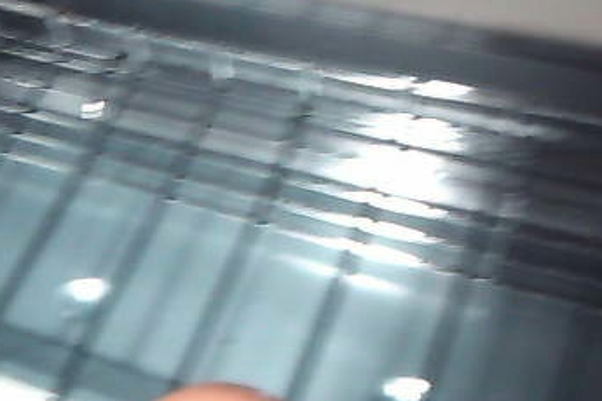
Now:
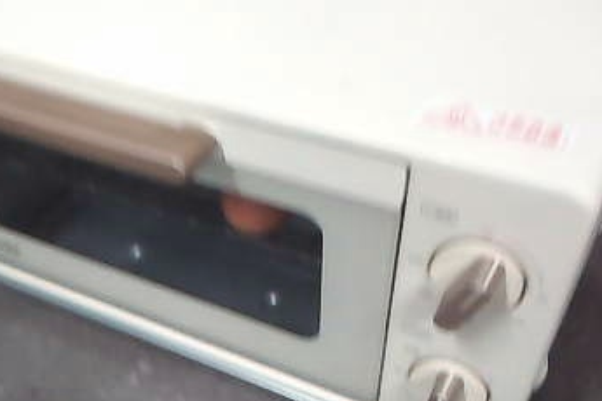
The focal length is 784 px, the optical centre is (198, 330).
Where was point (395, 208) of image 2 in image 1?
out of view
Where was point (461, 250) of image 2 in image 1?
out of view
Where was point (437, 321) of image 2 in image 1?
out of view
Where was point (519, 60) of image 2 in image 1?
out of view
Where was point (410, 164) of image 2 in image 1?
out of view
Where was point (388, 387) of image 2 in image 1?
out of view
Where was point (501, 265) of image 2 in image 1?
out of view
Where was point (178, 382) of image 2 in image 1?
out of view
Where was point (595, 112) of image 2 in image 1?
out of view
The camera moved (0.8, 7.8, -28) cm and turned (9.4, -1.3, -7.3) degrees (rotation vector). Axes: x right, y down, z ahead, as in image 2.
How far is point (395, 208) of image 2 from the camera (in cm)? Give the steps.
Same point in image 1: out of view, so can't triangulate
Estimated depth ≈ 30.3 cm
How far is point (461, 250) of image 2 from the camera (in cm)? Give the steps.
Same point in image 1: out of view, so can't triangulate
Estimated depth ≈ 29.9 cm
